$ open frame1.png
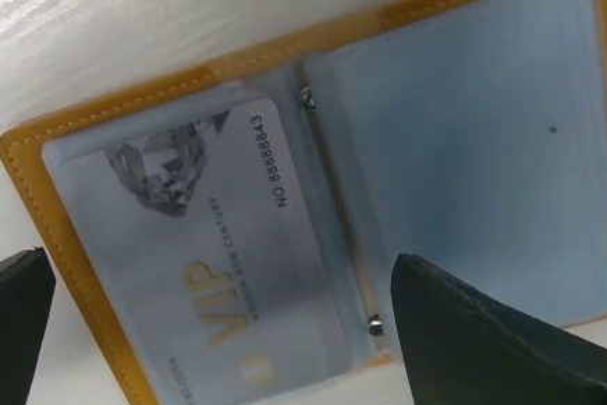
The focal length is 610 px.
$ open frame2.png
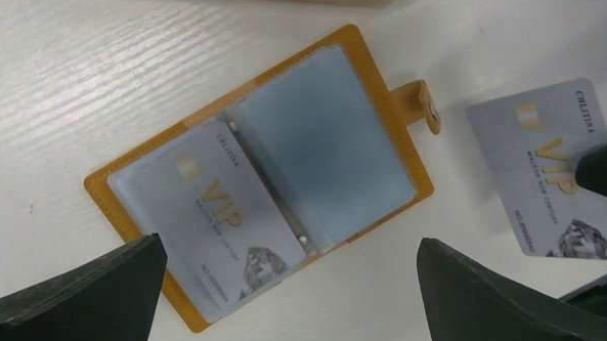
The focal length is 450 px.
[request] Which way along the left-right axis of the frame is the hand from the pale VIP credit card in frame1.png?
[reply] right
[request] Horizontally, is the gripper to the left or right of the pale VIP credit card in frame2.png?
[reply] left
